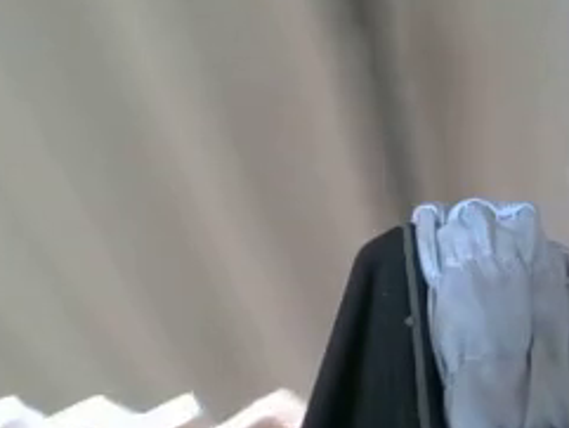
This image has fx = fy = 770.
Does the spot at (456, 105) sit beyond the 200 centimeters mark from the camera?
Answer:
no
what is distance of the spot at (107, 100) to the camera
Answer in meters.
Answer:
0.938
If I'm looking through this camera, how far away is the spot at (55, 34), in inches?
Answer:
35.2
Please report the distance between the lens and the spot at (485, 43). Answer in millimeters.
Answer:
770
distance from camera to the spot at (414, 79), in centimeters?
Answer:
79.7
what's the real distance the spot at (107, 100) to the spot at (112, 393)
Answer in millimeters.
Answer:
600
